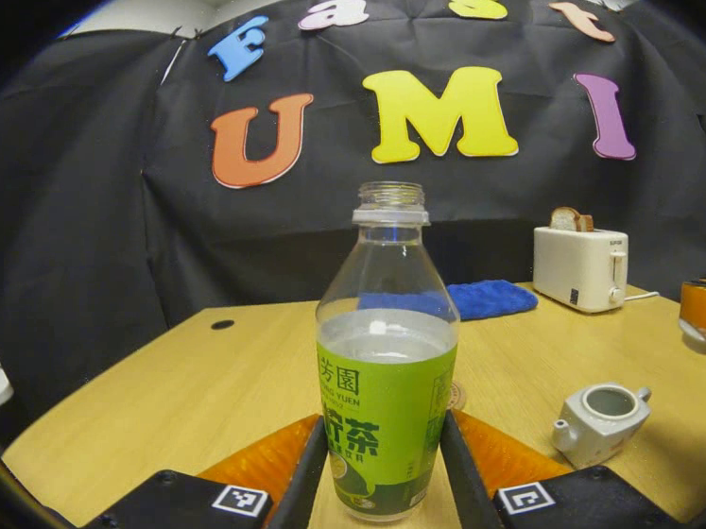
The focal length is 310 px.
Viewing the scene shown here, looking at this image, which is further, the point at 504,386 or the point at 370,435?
the point at 504,386

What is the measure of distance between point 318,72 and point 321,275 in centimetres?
61.4

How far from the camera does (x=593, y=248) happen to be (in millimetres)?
367

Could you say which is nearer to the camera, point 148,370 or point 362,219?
point 362,219

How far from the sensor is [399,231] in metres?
0.111

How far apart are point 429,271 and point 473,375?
239 millimetres

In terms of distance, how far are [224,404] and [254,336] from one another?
0.213 meters

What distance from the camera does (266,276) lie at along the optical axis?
710 millimetres

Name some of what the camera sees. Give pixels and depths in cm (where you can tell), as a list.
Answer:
- small white teapot [597, 413]
- clear water bottle [387, 346]
- white teapot lid [698, 336]
- wooden table [202, 392]: 29.7 cm

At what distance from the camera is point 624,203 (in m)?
0.520

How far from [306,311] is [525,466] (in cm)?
55.0

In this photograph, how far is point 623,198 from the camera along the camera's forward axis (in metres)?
0.517

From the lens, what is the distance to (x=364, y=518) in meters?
0.106

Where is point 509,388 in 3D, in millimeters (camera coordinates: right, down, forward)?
(155, 137, 246)

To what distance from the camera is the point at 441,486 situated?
141 mm

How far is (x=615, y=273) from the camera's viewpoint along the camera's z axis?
354 millimetres

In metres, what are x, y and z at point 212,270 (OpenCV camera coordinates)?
(-0.373, 0.010, 0.740)

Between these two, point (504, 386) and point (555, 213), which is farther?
point (555, 213)
